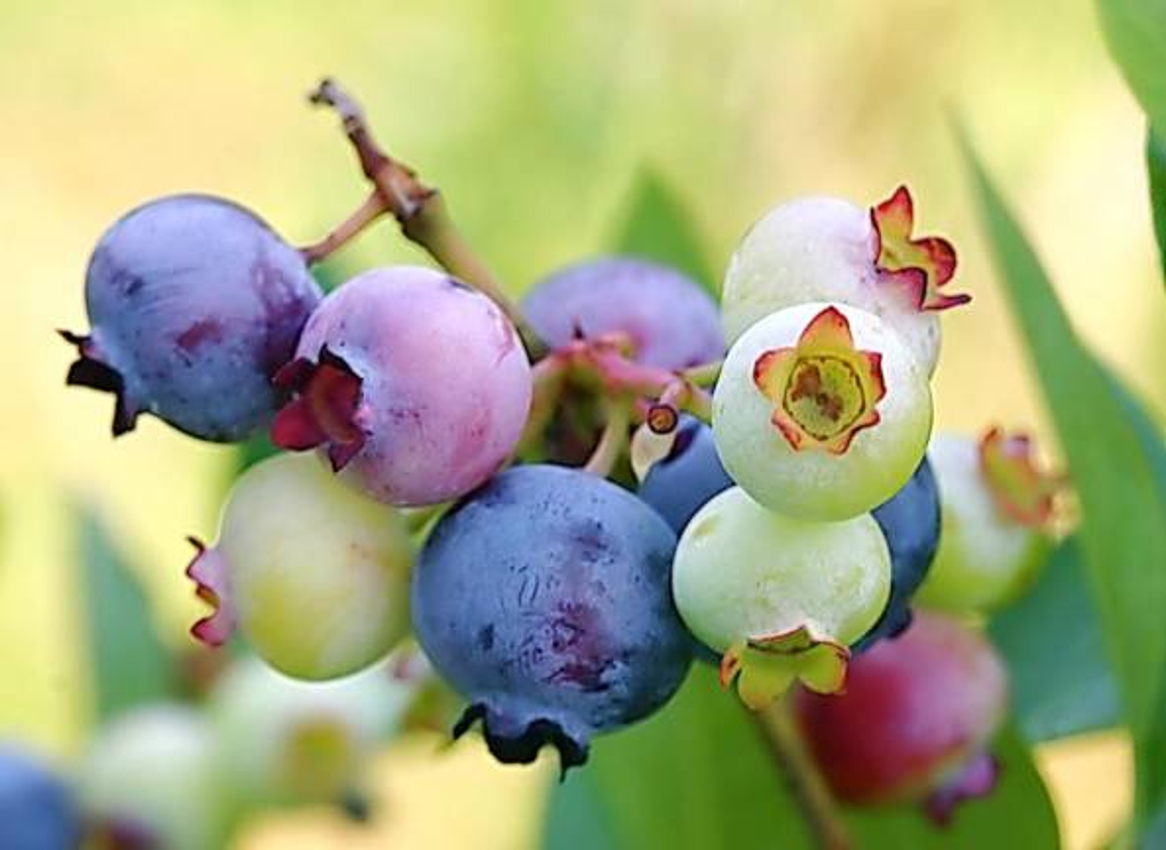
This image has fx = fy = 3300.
(1) Longest visible extent of the unripe green blueberry at 844,268? Answer in centimeters. Number only.
Solution: 1.3
(2) What would the blueberry cluster at 649,488 measure tip to tip? Answer in centimeters. Number only.
Solution: 5.4
(3) What's the purple blueberry at 551,608's width? Answer in centimeters. Number only.
Solution: 1.4
(4) Where along the depth axis is the berry stem at 409,209, counting from the camera? Answer in centimeters. Number only.
Solution: 19.1
